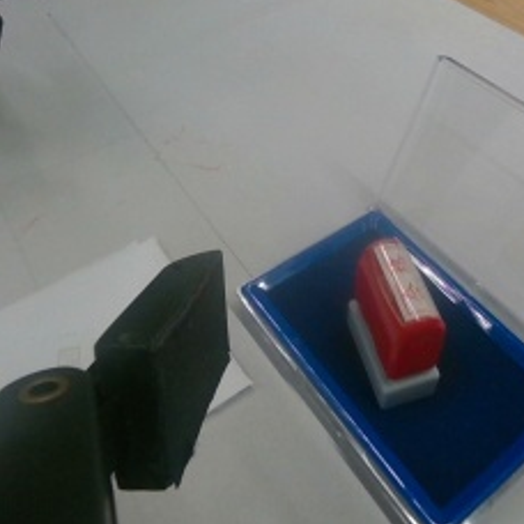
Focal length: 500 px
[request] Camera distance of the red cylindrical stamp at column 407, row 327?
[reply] 6.4 inches.
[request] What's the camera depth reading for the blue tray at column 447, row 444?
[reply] 7.4 inches.
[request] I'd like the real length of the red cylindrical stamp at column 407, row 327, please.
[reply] 1.9 inches.
